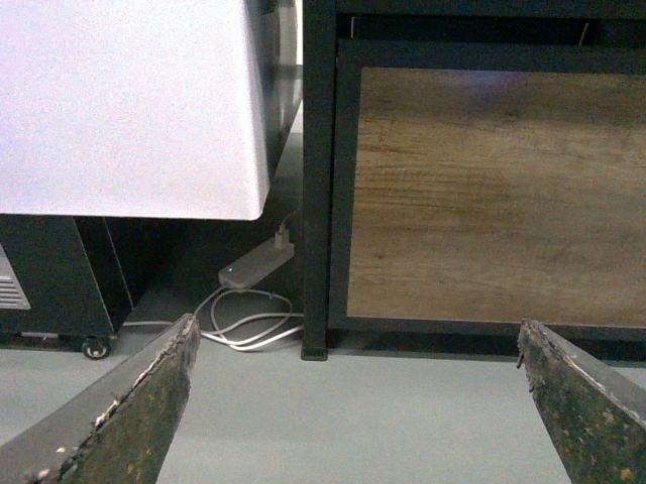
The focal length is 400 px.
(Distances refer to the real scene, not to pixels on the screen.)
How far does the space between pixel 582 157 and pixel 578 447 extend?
1.788 feet

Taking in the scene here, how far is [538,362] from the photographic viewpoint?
3.61 inches

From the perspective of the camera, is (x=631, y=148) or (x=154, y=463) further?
(x=631, y=148)

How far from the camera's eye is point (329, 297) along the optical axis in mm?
671

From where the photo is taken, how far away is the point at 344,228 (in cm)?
59.2

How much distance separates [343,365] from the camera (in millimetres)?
736

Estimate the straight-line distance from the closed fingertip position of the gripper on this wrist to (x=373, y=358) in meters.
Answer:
0.675

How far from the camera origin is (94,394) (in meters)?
0.070

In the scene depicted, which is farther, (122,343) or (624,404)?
(122,343)

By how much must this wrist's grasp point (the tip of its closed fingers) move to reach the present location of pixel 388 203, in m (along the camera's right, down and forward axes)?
(0.084, -0.082, 0.465)

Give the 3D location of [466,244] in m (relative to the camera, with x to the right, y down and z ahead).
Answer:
(0.213, -0.003, 0.593)

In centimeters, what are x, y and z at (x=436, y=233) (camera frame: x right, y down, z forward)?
(16.6, -1.9, 58.6)

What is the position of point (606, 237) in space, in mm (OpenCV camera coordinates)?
(410, -13, 576)

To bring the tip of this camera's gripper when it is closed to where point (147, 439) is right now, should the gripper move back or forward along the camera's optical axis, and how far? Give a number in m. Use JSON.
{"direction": "back", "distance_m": 0.025}

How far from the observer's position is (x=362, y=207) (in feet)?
1.880

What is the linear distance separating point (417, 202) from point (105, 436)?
534mm

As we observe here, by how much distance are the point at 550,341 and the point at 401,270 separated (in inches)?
21.40

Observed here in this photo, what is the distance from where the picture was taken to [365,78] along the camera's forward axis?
48.5cm

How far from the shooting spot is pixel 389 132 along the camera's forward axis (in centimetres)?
51.5

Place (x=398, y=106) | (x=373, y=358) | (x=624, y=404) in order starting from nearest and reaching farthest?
1. (x=624, y=404)
2. (x=398, y=106)
3. (x=373, y=358)

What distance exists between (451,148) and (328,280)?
27.8 cm

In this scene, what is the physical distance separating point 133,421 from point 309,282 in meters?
0.583

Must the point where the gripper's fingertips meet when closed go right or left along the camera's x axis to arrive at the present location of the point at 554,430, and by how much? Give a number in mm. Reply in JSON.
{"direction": "right", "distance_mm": 41}

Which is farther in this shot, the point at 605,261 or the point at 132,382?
the point at 605,261

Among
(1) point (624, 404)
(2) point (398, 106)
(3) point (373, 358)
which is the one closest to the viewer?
(1) point (624, 404)

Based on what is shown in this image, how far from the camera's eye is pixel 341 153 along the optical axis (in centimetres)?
53.2

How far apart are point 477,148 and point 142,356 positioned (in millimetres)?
520
